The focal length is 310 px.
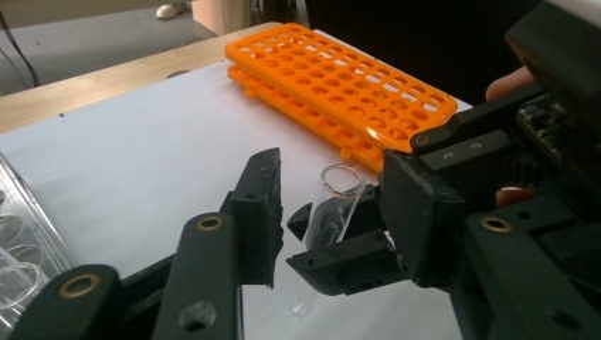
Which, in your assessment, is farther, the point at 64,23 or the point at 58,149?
the point at 64,23

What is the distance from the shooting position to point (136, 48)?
1.79m

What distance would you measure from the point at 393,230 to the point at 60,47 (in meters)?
2.23

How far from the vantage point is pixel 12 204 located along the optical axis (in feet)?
0.51

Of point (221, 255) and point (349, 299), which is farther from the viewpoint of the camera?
point (349, 299)

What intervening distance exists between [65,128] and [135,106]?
67 mm

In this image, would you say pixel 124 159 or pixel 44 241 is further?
pixel 124 159

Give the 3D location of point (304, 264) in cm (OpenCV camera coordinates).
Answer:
(0.1, 3.5, 11.4)

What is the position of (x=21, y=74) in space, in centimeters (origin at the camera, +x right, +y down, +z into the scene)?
(-125.7, -43.4, 138.0)

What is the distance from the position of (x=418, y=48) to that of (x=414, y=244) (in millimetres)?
1100

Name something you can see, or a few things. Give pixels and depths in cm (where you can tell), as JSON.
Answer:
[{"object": "clear glass test tube", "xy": [333, 206]}, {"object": "orange rack", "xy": [340, 85], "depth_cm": 31.8}]

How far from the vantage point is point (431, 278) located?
0.08m

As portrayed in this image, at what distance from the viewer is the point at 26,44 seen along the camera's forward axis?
5.571 feet

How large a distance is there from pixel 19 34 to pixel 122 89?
6.806 ft

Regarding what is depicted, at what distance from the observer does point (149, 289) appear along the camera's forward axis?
0.07m

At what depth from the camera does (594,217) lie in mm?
83

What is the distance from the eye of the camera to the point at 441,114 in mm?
303

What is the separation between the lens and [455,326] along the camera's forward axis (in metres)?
0.21
